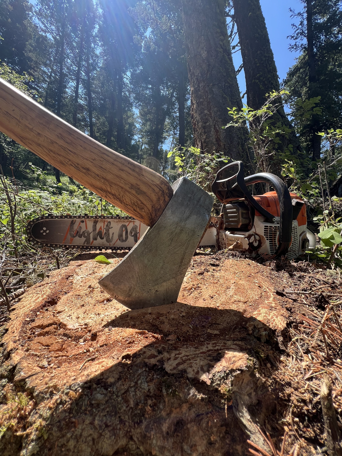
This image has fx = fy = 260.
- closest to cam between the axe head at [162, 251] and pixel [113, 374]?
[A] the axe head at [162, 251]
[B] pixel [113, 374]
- B
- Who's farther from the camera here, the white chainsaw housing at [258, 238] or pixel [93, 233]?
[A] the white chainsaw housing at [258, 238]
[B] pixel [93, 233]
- B
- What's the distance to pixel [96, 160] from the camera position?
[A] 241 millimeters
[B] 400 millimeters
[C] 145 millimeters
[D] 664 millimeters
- B
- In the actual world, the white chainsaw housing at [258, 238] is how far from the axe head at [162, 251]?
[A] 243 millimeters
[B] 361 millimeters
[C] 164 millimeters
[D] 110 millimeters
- B
